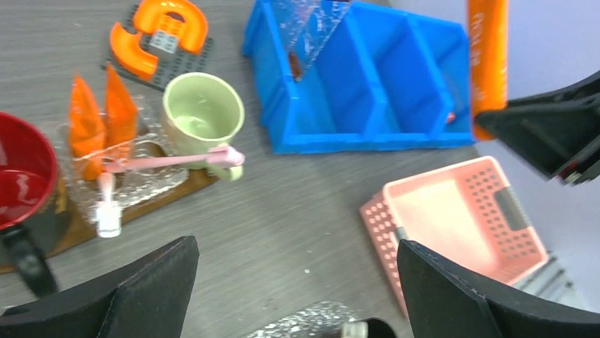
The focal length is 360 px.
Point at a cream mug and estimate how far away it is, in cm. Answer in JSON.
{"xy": [203, 105], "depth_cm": 44.3}
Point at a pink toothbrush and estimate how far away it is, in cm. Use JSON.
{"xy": [225, 157], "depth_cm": 31.7}
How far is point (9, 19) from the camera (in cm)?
45.1
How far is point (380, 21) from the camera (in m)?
0.64
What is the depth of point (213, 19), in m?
0.60
